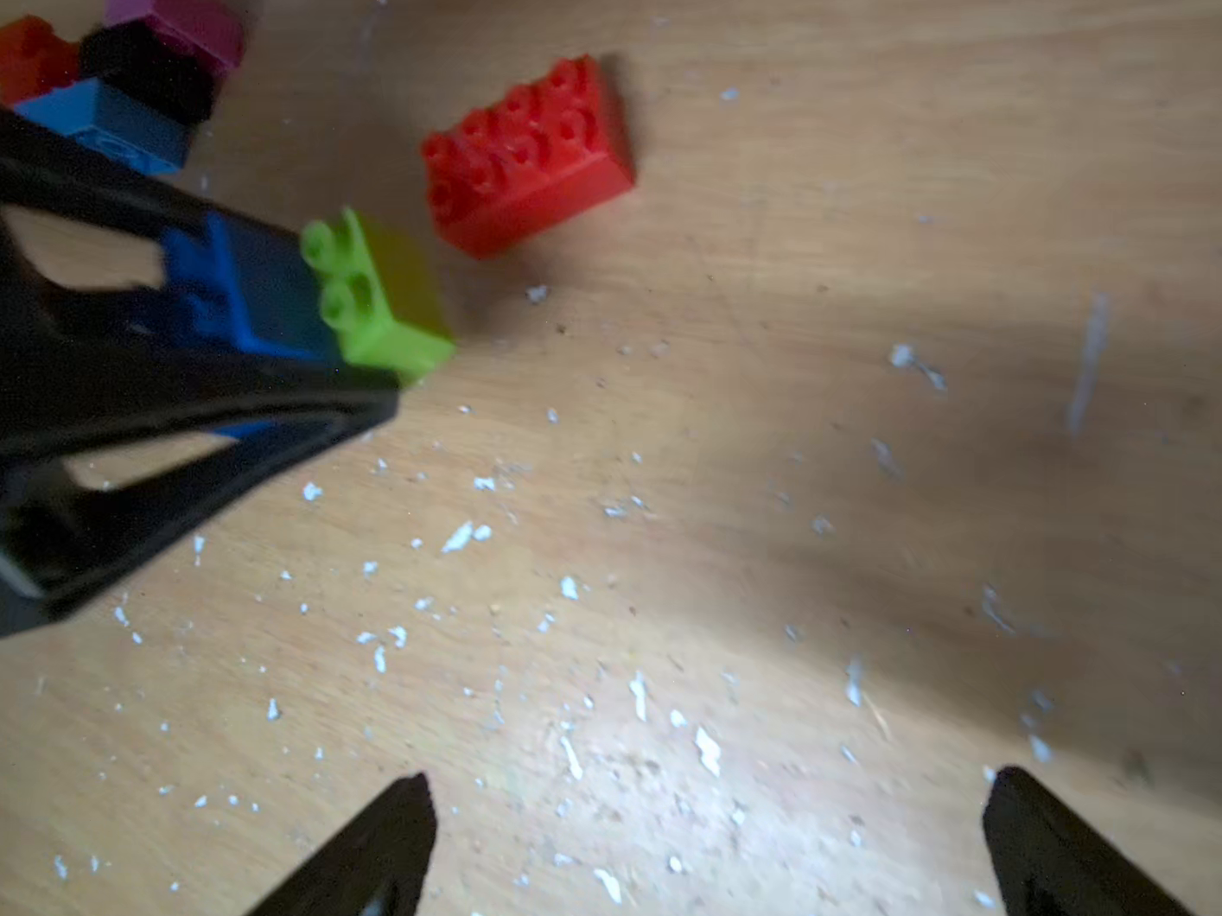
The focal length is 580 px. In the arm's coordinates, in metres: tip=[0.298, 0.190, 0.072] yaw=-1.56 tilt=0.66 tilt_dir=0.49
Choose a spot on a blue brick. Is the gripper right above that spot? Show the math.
Blue brick: at (88, 109)
Where the gripper would land: (778, 703)
Offset right in the image ≈ -0.268 m
Offset up in the image ≈ 0.200 m
Image right, in the arm's axes = (cos(yaw), sin(yaw)) = (cos(-1.56), sin(-1.56)) = (0.011, -1.000)
Image up, in the arm's axes = (-sin(yaw), cos(yaw)) = (1.000, 0.011)
Move = offset right × image right + offset up × image up = -0.268 × (0.011, -1.000) + 0.200 × (1.000, 0.011) = (0.197, 0.270) m
Goal = tip + move = (0.298, 0.190) + (0.197, 0.270) = (0.495, 0.460) m
Length of the move = √(0.197² + 0.270²) = 0.334 m
Lined up (within 0.02 m)? 0.334 ≥ 0.02, so no
